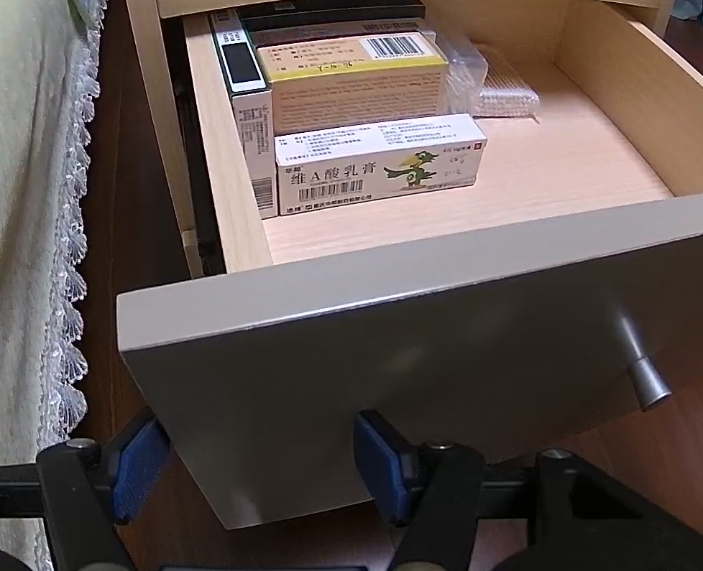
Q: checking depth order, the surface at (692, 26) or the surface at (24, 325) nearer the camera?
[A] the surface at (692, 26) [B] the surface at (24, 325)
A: [B]
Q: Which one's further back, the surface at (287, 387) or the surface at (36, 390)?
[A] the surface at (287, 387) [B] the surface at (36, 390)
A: [B]
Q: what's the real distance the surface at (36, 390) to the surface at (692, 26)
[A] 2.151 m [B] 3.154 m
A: [A]
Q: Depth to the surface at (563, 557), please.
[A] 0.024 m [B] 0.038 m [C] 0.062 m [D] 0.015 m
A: [C]
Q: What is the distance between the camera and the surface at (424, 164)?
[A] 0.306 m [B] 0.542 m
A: [A]
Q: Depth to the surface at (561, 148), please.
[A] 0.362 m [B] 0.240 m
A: [A]
